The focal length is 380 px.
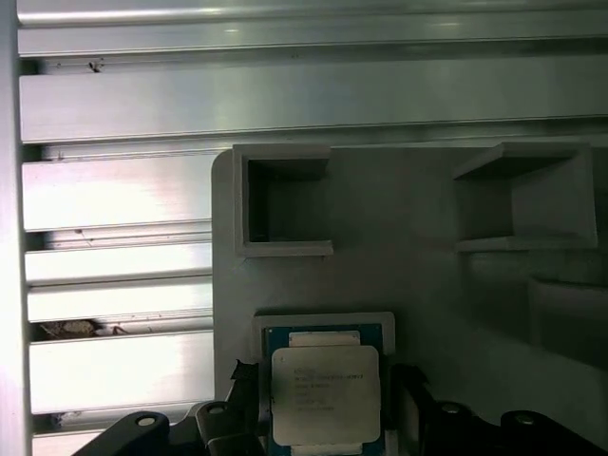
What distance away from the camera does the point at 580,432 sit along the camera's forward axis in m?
0.17

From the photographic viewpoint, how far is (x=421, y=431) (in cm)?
11.2

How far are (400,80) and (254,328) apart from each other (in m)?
0.13

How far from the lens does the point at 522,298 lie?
16.9 cm

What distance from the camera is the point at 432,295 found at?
0.17 m

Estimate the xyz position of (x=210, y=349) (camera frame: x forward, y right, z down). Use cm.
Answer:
(16.6, -4.1, 5.1)

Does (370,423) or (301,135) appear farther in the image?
(301,135)

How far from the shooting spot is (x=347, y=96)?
175 millimetres

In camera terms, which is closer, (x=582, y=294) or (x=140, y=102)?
(x=582, y=294)

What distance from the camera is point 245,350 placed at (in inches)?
6.32

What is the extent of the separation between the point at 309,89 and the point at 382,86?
34 mm

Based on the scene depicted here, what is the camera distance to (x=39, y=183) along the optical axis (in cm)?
16.6

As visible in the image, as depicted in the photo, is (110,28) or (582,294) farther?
(110,28)

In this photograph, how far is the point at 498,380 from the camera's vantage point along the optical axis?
167 mm

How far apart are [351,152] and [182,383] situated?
5.00 inches

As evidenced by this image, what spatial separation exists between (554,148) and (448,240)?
0.05 metres

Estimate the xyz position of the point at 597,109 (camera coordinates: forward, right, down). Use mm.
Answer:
(180, 143, -60)

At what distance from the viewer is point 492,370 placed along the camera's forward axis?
167 millimetres

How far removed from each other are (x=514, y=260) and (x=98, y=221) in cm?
18.8

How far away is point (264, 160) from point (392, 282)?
7.9 cm

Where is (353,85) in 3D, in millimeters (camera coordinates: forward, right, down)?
(175, 24, -69)
